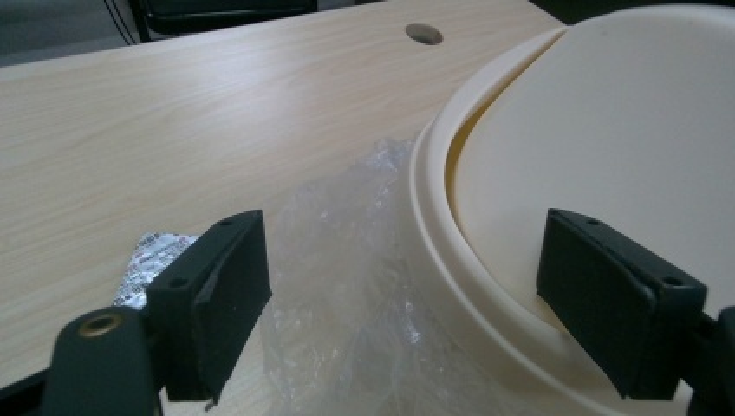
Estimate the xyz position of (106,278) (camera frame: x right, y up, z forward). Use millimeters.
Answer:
(-160, -43, 229)

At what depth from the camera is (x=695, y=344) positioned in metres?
0.062

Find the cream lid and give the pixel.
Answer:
(624, 137)

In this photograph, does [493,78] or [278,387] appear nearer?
[493,78]

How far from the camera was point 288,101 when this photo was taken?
1.164 feet

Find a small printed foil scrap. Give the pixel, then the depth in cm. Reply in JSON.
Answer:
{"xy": [151, 260], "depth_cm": 23.8}

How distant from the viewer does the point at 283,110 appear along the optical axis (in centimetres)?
34.6

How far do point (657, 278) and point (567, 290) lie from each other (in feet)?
0.070

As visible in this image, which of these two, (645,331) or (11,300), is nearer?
(645,331)

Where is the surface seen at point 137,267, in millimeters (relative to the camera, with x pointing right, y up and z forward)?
(-144, -37, 234)

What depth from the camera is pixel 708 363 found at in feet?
0.197

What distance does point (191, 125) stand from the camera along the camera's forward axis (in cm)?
31.6

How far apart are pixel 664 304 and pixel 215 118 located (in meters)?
0.333

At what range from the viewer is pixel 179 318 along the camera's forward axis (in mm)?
63

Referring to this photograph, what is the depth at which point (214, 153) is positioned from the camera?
0.302 metres

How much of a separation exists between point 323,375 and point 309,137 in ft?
0.647

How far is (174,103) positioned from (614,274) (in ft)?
1.155

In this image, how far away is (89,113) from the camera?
304mm

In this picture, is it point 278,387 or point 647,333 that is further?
point 278,387

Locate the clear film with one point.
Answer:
(356,286)
